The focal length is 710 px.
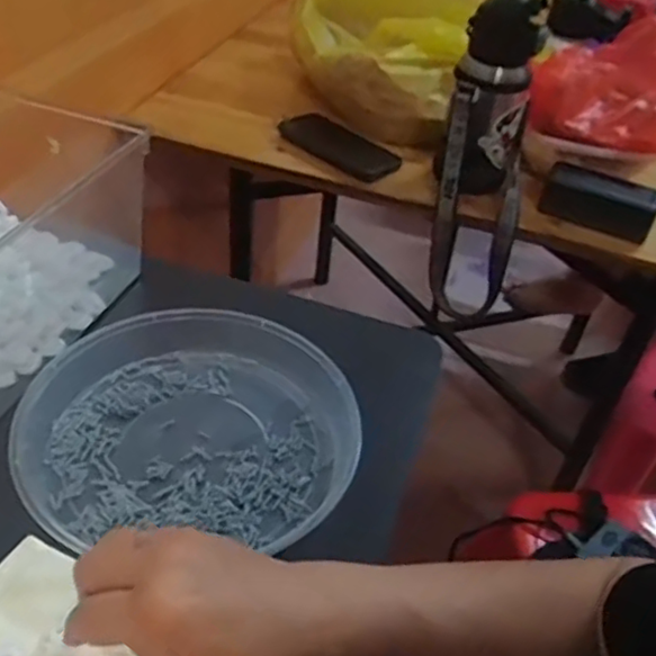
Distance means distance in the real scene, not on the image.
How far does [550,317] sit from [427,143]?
94.1 cm

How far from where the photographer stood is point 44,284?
2.034 ft

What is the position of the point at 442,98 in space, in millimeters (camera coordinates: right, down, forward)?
(150, -299, 924)

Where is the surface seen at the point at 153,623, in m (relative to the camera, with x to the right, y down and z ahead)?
(-0.083, 0.142, 0.342)

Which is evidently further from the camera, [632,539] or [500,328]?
[500,328]

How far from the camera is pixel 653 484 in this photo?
1212 millimetres

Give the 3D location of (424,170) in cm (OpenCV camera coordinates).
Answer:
(12.7, -20.8, 93.4)

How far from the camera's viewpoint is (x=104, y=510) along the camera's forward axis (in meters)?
0.478

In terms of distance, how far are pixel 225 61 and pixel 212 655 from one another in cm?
114.8

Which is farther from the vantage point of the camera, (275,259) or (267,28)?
(275,259)

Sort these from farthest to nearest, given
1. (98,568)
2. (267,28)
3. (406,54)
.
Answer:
(267,28) > (406,54) > (98,568)

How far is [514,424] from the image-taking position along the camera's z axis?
5.519 feet

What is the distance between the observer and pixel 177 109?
1.040 metres

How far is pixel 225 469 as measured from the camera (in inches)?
20.32

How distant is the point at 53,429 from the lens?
1.719 ft

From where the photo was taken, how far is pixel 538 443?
5.444ft

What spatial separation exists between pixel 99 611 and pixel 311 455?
0.216 metres

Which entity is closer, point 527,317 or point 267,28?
point 267,28

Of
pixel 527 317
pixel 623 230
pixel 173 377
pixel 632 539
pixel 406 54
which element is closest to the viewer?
pixel 173 377

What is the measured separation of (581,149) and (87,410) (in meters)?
0.649

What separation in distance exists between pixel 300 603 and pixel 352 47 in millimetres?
880

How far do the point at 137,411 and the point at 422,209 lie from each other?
47.0 centimetres

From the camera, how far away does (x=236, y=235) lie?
1235mm
